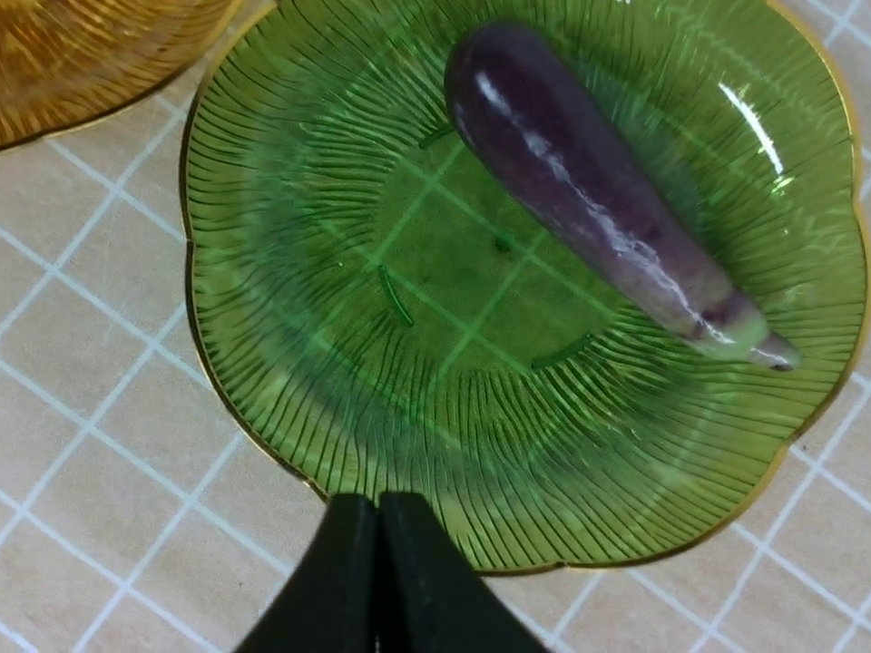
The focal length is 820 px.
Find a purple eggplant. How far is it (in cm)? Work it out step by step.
Location: (594, 199)
Endpoints: (464, 39), (714, 350)
Size in the image = sqrt((714 - 464)^2 + (350 - 39)^2) = 399 px
Physical size: about 14.5 cm
Depth = focal length * physical size / size in the image = 820 * 14.5 / 399 = 29.8 cm
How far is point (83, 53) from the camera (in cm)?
32.1
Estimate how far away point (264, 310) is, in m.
0.312
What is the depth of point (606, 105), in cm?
33.4
